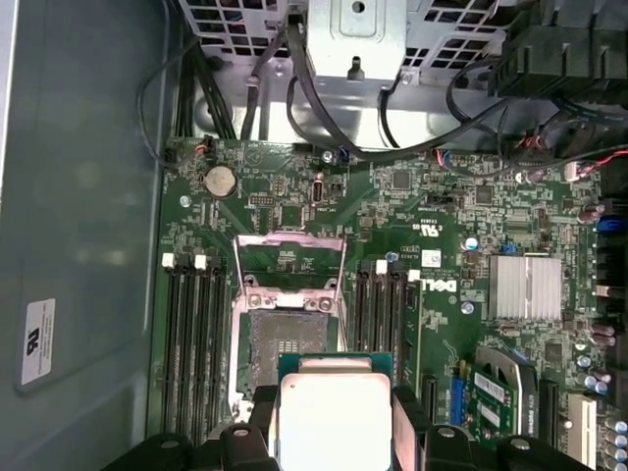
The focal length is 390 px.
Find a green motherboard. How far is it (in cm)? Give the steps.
Position in the image: (413, 235)
Edge pixels: (155, 289), (595, 307)
Size in the image = √((595 - 155)² + (307 - 289)²) = 440 px
Real size ≈ 30.1 cm
Depth = focal length × real size / size in the image = 390 × 30.1 / 440 = 26.7 cm
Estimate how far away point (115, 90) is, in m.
0.19
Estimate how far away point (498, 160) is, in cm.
27.1
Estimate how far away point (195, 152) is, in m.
0.24
